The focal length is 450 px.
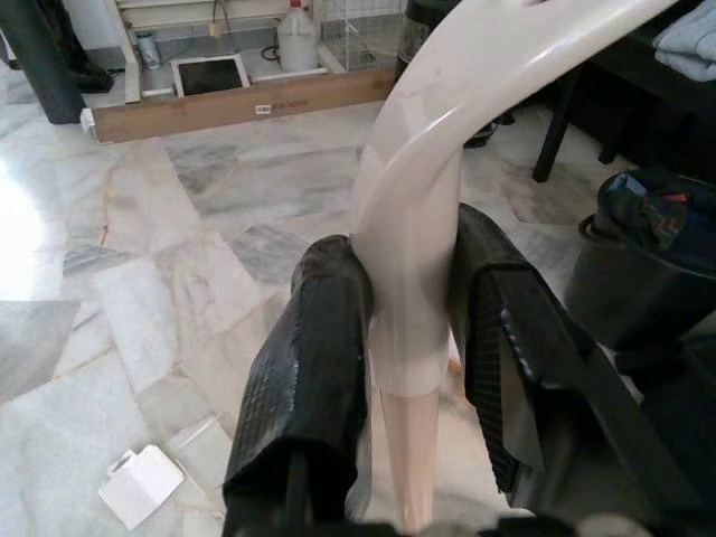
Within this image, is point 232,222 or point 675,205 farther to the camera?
point 232,222

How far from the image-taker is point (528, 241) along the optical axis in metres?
1.202

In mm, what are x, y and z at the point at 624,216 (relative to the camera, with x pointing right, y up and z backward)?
(522, 90, -884)

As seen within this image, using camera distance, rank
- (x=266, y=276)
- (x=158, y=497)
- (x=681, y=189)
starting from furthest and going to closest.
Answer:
(x=266, y=276) → (x=681, y=189) → (x=158, y=497)

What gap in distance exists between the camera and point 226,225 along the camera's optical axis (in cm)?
122.8

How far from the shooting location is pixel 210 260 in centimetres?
113.6

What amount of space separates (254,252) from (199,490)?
57.3 centimetres

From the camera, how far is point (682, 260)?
811 mm

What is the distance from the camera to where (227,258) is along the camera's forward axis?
114.0 cm

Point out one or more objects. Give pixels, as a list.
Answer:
- dustpan handle (448,147)

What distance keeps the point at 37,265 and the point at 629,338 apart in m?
1.376

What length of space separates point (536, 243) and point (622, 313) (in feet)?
1.091

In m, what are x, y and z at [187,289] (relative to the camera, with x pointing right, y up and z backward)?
(-0.405, -0.064, -1.068)

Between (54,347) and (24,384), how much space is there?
0.088 metres

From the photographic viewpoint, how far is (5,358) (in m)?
0.935

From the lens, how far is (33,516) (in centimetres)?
73.1

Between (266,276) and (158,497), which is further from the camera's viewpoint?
(266,276)

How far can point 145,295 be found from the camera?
1.053 meters
